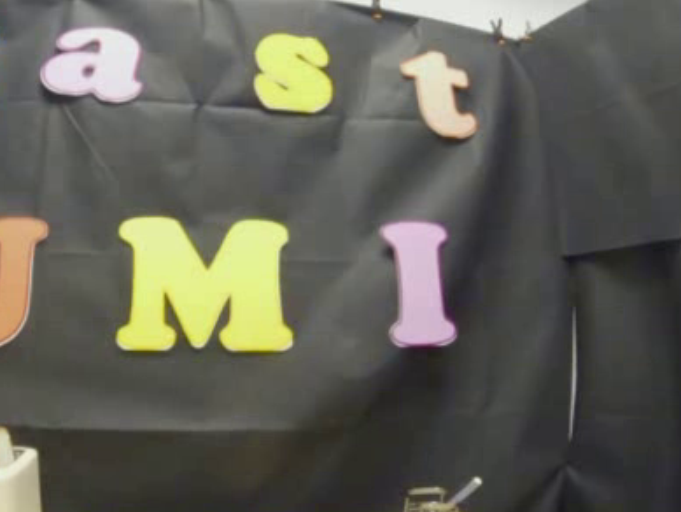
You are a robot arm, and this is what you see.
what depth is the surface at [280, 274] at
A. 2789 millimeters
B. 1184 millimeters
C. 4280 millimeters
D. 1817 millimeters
B.
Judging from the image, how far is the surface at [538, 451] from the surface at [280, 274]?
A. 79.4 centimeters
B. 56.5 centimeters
A.
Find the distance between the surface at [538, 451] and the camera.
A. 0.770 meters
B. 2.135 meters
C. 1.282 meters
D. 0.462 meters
C.
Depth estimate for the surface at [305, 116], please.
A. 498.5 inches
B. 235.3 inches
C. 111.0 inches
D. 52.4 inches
D.
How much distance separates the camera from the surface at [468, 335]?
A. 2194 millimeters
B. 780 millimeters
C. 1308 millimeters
C.
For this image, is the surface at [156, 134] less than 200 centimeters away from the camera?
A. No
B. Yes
B.
